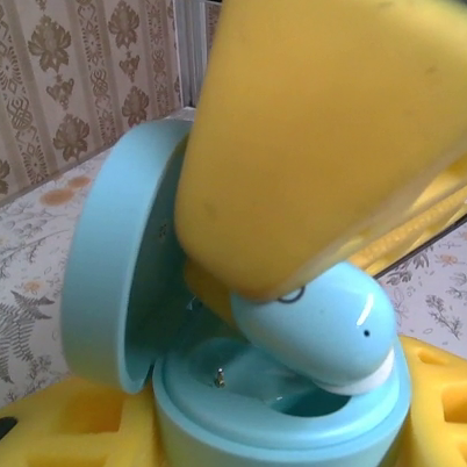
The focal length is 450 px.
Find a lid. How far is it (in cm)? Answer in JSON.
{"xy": [124, 293], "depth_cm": 5.1}
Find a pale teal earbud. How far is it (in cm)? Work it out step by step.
Location: (331, 330)
Edge pixels: (269, 352), (394, 316)
Size in pixels = √((394 - 269)² + (352 - 316)²) = 130 px
Real size ≈ 1.6 cm
Distance from the camera = focal length × real size / size in pixels = 450 × 1.6 / 130 = 5.5 cm
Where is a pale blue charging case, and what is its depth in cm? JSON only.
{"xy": [228, 442], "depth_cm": 5.4}
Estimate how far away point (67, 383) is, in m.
0.071
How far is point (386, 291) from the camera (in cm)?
45.3
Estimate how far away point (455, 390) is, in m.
0.068
